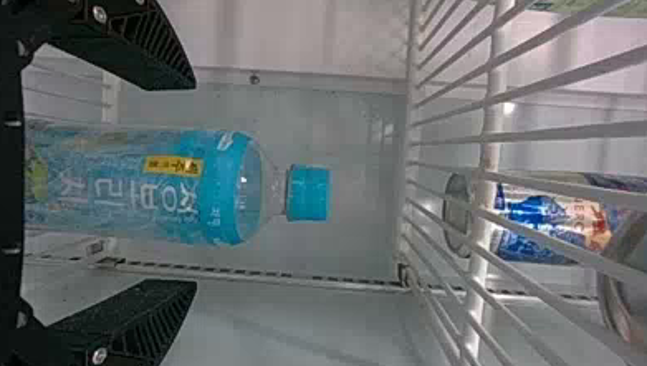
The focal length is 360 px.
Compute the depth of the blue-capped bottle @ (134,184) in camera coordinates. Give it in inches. 6.9 inches
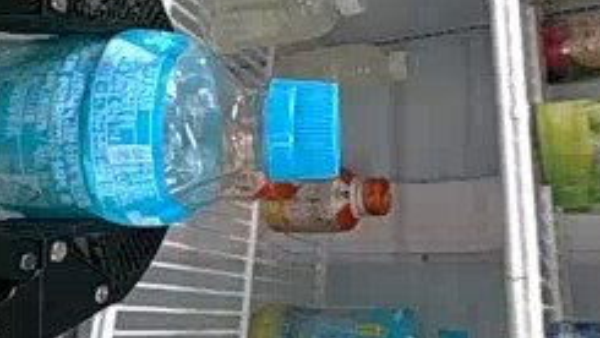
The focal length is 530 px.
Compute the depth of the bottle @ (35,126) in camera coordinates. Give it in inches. 5.7 inches
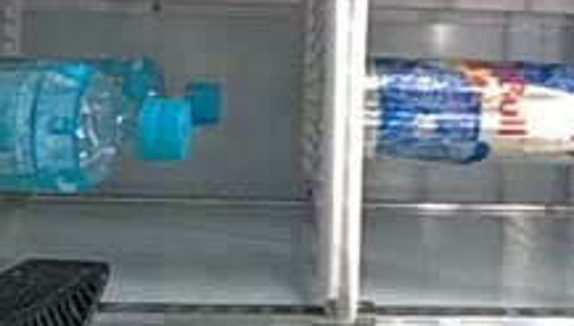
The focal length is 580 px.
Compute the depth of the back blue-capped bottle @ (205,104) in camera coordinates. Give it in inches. 16.0 inches
